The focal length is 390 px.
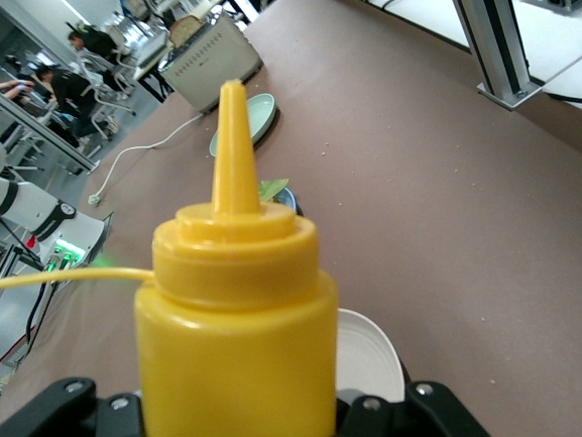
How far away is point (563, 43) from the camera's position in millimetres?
523

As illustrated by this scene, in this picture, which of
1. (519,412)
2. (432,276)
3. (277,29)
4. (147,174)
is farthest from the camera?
(277,29)

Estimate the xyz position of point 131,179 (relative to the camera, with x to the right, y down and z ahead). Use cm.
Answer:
(-52.6, -12.9, 128.1)

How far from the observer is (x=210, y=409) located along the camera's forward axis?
7.9 cm

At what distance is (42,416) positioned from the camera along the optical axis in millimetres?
86

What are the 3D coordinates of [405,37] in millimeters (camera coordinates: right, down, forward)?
(228, -359, 779)

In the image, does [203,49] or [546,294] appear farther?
[203,49]

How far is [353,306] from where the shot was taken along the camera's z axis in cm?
46.8

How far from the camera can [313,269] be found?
87mm

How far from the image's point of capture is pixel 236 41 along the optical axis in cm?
108.6

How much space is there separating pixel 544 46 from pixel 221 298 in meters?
0.642

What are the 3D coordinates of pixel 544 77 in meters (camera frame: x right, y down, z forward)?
(0.329, -0.183, 0.508)

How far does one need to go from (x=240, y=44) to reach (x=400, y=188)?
2.519 ft

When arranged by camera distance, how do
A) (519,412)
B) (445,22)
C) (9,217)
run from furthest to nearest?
1. (9,217)
2. (445,22)
3. (519,412)

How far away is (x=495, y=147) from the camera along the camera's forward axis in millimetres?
485

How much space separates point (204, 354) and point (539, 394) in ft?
1.112

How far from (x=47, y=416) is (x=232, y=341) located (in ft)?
0.164

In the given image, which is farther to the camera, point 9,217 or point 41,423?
point 9,217

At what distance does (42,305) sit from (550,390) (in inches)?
46.17

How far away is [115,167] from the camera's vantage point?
4.886 ft

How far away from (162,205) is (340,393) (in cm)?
94.2

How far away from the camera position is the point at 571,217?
37.9 centimetres
